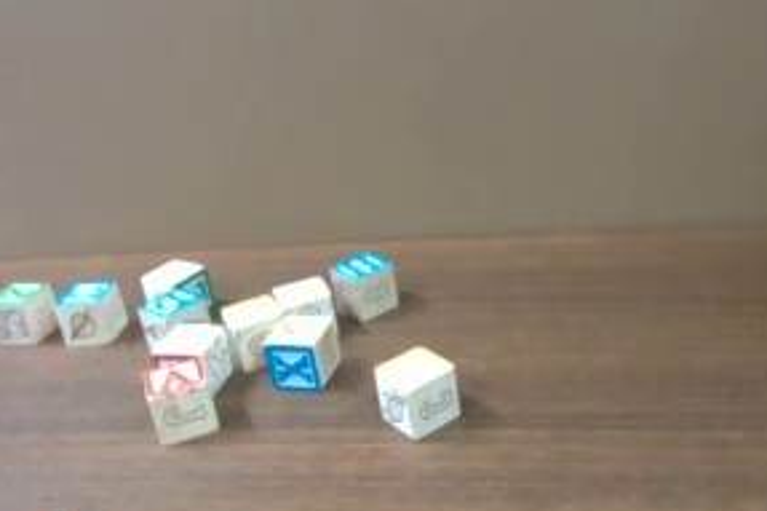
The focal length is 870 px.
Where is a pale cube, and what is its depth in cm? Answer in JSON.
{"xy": [177, 383], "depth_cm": 43.6}
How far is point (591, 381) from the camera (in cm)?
45.7
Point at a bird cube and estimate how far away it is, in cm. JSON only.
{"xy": [303, 346], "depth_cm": 46.4}
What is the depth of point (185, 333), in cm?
48.4
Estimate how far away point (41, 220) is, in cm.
67.8
